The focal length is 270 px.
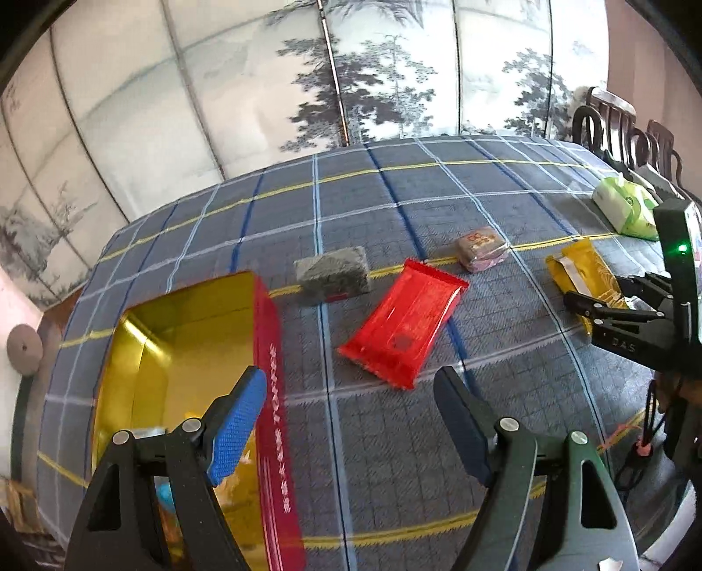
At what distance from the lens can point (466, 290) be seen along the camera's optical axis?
0.227 m

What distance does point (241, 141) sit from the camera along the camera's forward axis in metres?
0.805

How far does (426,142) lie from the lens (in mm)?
455

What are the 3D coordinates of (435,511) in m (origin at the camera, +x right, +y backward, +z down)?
(0.054, -0.125, 0.134)

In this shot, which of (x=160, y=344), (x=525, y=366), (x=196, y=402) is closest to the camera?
(x=525, y=366)

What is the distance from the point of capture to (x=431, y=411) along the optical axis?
0.555 ft

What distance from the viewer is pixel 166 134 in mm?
680

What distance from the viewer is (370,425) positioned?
171mm

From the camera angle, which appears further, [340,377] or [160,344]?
[160,344]

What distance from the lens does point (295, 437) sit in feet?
0.564

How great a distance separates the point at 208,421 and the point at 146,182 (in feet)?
3.807

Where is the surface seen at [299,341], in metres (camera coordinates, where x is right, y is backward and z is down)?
(-0.043, -0.223, 0.036)

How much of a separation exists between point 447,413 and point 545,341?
6.17 inches

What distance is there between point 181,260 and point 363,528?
0.379 metres

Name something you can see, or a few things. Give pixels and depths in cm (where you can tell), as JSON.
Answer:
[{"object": "grey block snack", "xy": [334, 275], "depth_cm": 21.8}, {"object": "red packet", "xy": [404, 325], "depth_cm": 20.0}, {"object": "red-and-gold toffee tin", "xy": [272, 395]}, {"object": "pink-brown wrapped snack", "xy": [483, 248], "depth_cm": 22.6}]

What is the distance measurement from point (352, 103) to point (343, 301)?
0.843 meters

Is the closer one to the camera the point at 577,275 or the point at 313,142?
the point at 577,275

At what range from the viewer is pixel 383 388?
0.186m
